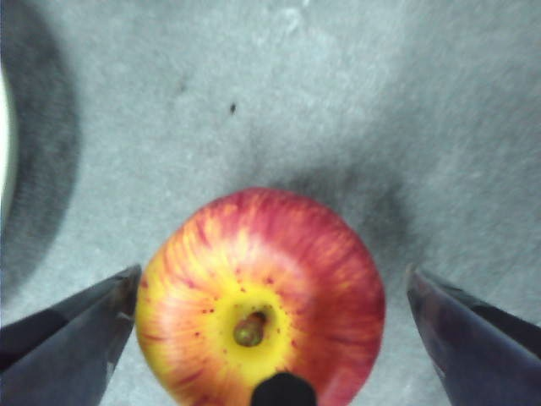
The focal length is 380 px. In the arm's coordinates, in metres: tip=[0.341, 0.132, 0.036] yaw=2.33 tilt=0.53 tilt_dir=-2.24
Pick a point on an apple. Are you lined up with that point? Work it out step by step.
Apple: at (258, 296)
Where the gripper would land: (276, 275)
Offset right in the image ≈ -0.001 m
Offset up in the image ≈ -0.004 m
Image right, in the arm's axes = (cos(yaw), sin(yaw)) = (cos(2.33), sin(2.33)) = (-0.688, 0.725)
Image up, in the arm's axes = (-sin(yaw), cos(yaw)) = (-0.725, -0.688)
Move = offset right × image right + offset up × image up = -0.001 × (-0.688, 0.725) + (-0.004) × (-0.725, -0.688) = (0.004, 0.002) m
Goal = tip + move = (0.341, 0.132) + (0.004, 0.002) = (0.345, 0.134) m
Distance to move = √(0.004² + 0.002²) = 0.004 m
Lined up (within 0.02 m)? 0.004 < 0.02, so yes
